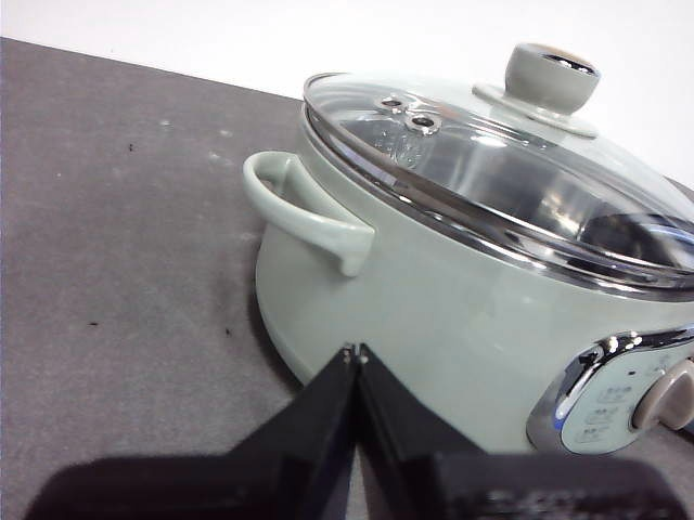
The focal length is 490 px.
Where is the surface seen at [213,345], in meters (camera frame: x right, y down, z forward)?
(-0.083, 0.050, 0.290)

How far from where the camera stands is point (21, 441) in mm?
214

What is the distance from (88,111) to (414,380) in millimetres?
461

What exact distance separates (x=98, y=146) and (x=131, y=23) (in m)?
0.292

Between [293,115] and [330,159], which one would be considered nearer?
[330,159]

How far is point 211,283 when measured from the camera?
0.334 m

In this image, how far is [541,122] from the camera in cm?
25.9

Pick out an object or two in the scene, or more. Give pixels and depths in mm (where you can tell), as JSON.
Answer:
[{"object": "lid", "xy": [511, 161]}, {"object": "steamer", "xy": [433, 314], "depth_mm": 203}]

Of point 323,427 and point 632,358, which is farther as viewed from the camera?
point 632,358

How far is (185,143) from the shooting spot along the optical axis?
0.503 metres

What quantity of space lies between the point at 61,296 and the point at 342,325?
17.5cm

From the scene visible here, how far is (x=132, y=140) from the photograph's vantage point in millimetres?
477

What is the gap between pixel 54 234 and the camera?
0.331 meters

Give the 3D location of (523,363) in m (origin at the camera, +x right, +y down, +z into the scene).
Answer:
(0.069, 0.042, 0.201)

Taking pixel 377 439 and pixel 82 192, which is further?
pixel 82 192

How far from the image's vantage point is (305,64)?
729 millimetres

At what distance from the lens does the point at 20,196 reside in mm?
354
